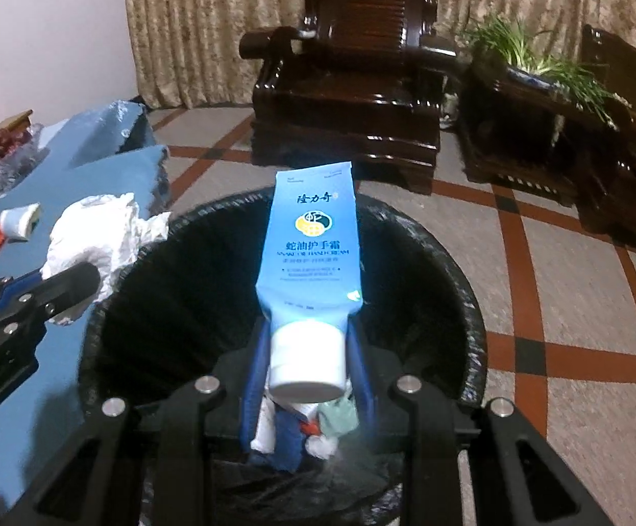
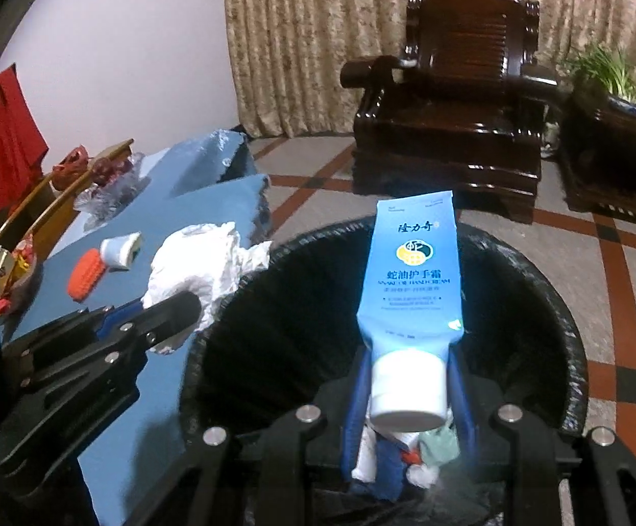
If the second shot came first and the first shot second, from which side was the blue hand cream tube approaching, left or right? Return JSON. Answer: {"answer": "right"}
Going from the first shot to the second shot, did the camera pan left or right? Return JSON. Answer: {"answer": "left"}
